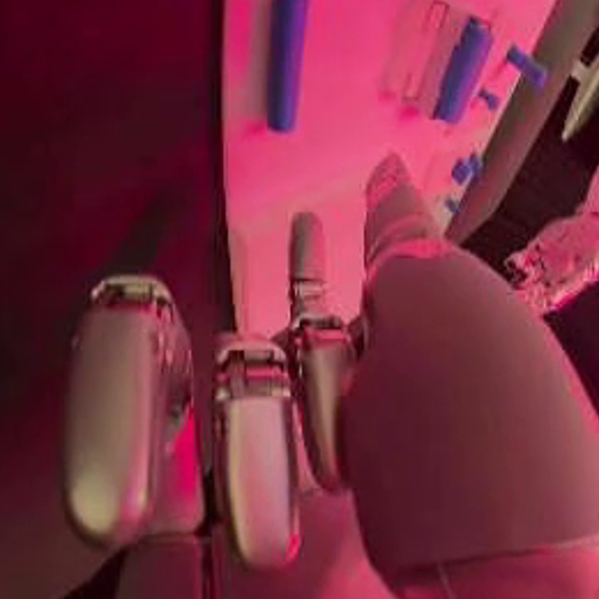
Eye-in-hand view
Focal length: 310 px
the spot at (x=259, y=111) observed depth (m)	0.138
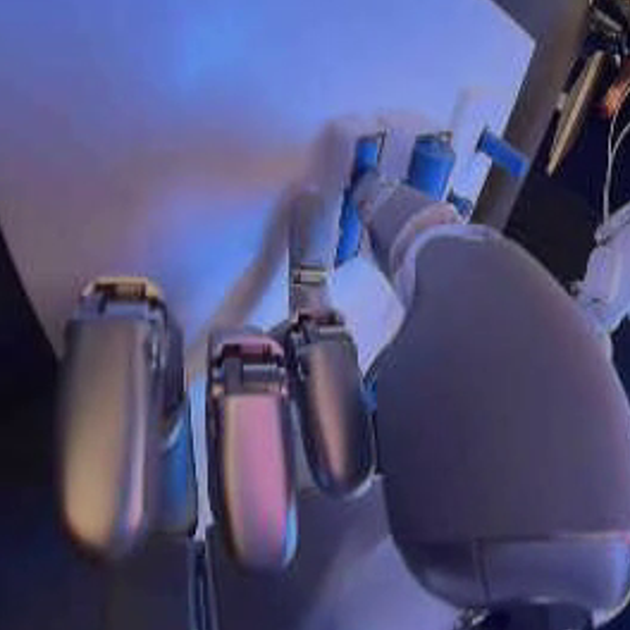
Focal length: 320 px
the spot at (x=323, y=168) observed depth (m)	0.129
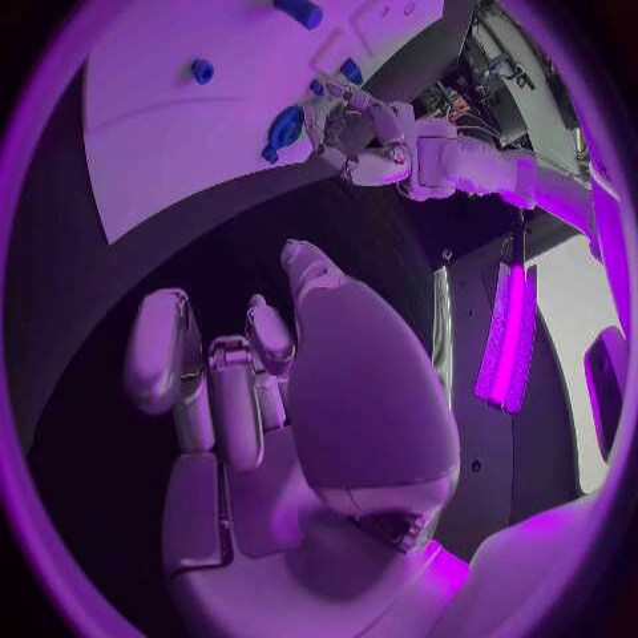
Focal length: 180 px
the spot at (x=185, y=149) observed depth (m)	0.119
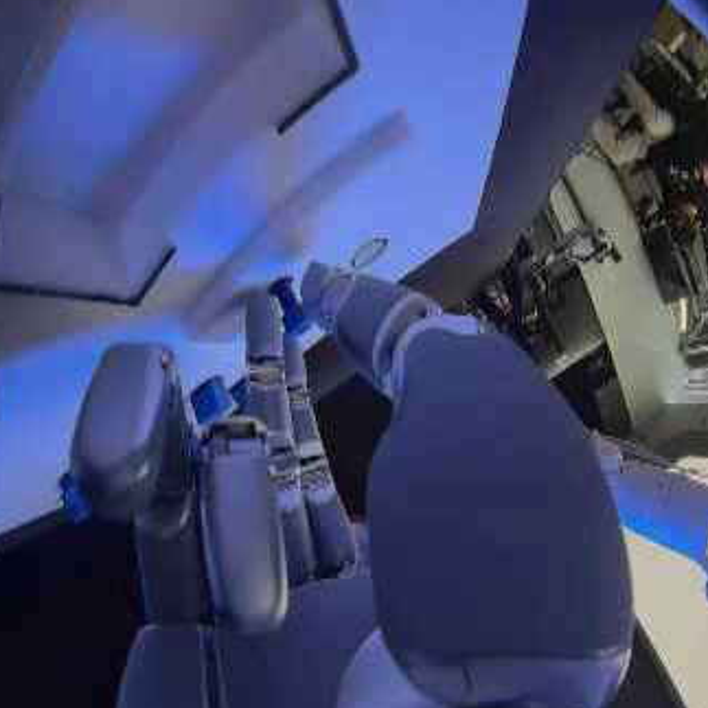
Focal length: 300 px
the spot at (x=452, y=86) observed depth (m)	0.087
